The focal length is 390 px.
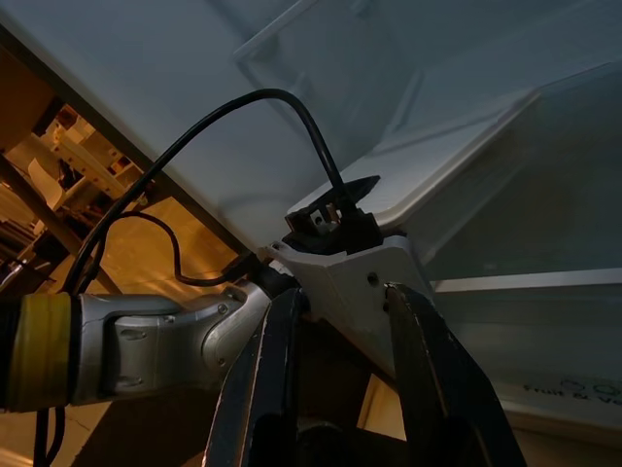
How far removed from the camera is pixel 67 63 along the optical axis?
0.884 ft

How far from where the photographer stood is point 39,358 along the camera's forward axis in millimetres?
191

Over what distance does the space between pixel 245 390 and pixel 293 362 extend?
0.036ft

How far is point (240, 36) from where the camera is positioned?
1.200 feet

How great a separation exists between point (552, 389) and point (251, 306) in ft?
0.976

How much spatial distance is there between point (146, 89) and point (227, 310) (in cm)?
18.3

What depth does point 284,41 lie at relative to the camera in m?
0.399

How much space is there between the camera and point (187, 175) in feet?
1.044

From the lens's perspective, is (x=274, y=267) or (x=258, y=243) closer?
(x=274, y=267)

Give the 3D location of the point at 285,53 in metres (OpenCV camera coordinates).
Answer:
(-0.027, -0.178, 0.399)

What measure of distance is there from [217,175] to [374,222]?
173 millimetres

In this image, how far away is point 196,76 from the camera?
331mm

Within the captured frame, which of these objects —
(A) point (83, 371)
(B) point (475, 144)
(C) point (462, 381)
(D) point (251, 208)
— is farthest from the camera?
(D) point (251, 208)

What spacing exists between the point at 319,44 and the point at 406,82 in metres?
0.167

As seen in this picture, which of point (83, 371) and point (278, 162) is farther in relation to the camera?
point (278, 162)

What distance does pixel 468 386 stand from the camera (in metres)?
0.071

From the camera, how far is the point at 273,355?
0.078m

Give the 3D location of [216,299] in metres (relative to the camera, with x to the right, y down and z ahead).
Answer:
(-0.061, 0.046, 0.252)

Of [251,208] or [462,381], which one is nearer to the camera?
[462,381]

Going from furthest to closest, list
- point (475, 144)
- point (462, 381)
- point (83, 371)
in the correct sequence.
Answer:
point (475, 144) → point (83, 371) → point (462, 381)

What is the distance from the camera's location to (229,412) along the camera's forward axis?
2.65 inches

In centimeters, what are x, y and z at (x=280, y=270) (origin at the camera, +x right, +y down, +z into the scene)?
(-2.1, 2.9, 26.6)

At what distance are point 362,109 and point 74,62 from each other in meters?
0.307
